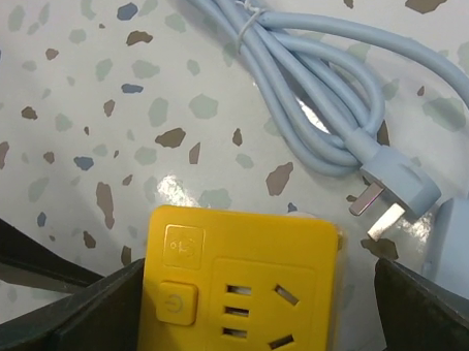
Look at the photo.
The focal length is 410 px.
Question: What is the separation between the fingertips and the small yellow plug at <237, 317>? Give it in centimetres. Tell me briefly.
Answer: Close to 3.9cm.

